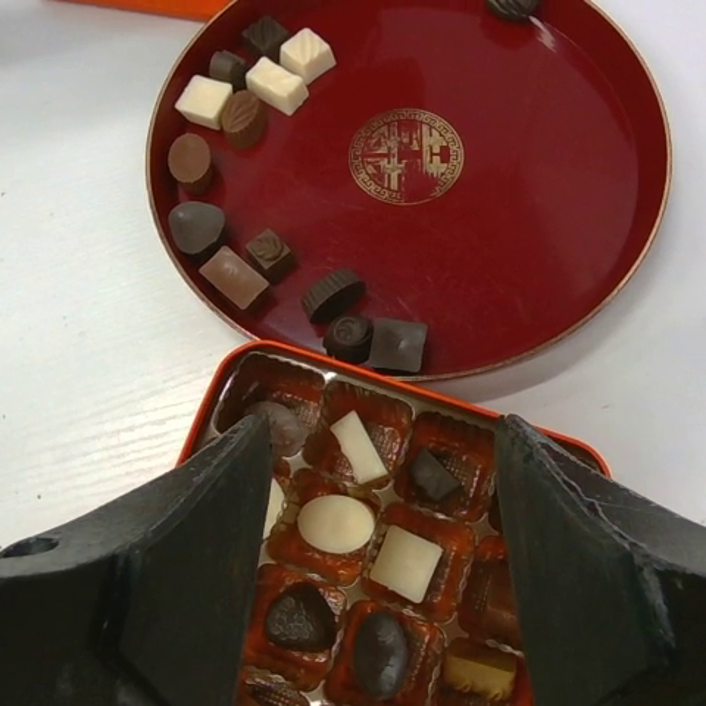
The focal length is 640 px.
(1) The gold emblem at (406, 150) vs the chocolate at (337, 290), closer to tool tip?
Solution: The chocolate.
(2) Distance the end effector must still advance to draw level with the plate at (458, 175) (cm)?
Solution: Roughly 24.3 centimetres.
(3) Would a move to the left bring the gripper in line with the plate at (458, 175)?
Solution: Nope.
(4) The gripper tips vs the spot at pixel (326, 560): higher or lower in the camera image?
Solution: Higher.
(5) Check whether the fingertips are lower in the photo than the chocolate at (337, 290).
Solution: Yep.
